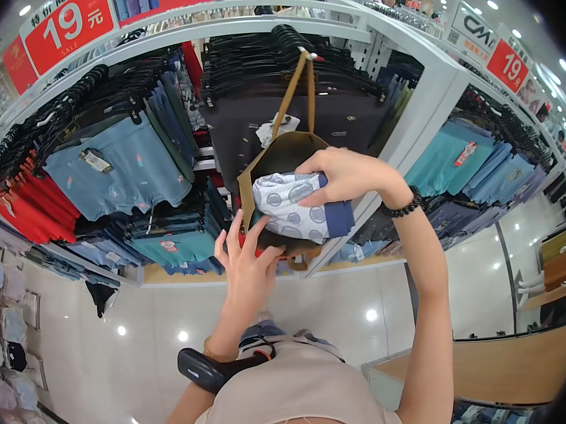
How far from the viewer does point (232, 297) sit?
28.1 cm

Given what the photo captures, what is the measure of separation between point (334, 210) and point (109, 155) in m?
0.390

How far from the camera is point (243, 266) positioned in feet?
0.898

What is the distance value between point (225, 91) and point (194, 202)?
442 mm

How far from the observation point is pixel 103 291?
1163 millimetres

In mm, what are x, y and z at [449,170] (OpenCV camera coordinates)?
(444, -116, 450)

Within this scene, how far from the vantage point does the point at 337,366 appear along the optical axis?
0.272 m

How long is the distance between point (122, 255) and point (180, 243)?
0.342m

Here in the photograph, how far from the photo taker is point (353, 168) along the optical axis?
22.0 cm

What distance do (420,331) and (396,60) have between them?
0.629 m

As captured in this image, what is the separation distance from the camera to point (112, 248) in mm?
613

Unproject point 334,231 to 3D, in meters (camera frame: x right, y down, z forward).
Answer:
(0.071, 0.027, 0.294)

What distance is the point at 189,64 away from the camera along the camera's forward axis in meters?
0.457

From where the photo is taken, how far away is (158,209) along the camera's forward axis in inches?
24.56

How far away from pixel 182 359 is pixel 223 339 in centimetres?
8.7

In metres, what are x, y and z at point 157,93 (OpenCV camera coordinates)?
(-0.220, -0.216, 0.301)

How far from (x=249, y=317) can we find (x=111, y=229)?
626 mm

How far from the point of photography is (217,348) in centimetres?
29.3
